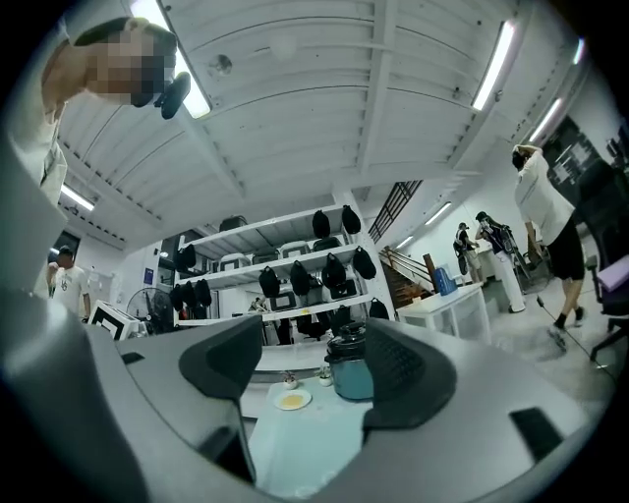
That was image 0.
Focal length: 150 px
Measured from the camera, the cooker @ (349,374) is 0.41 metres away.
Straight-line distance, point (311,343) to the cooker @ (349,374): 1.20 metres.
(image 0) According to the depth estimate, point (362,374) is 0.39 metres from the camera.
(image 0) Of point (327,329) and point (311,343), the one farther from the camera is point (327,329).
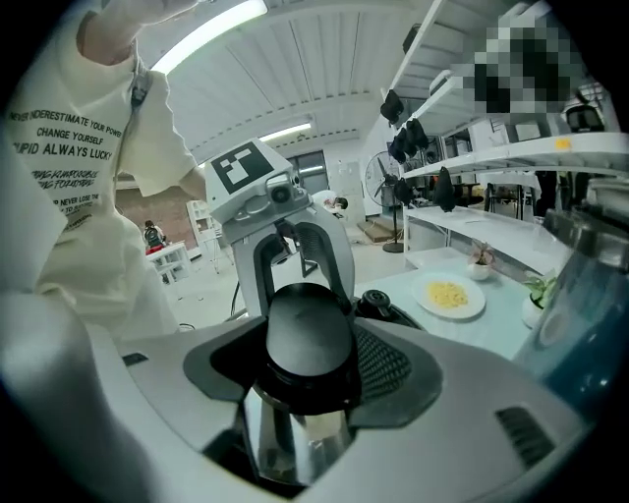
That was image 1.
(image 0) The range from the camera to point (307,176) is 2.22 metres.
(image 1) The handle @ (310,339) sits 0.08 metres from the camera.
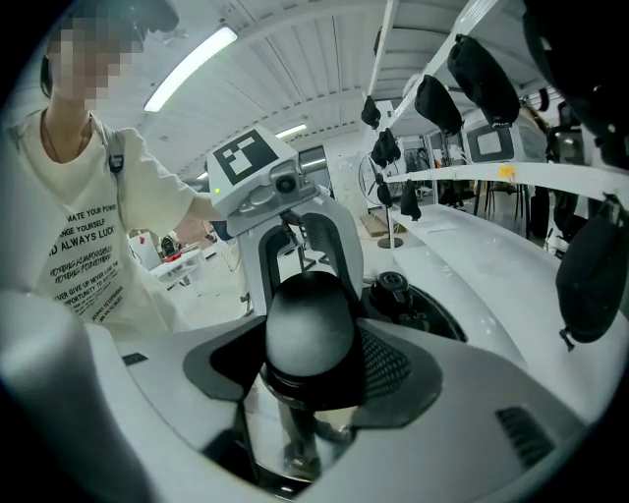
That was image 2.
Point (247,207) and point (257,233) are 0.03 metres apart.
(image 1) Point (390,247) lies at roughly 2.21 metres from the camera.
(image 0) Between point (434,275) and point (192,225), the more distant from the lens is point (192,225).
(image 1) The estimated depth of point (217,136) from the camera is 2.56 metres.
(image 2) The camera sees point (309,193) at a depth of 0.14 metres.
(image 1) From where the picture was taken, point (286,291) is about 0.11 metres away.
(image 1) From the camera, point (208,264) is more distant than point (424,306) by 3.09 metres.
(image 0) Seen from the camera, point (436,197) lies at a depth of 3.43 metres.
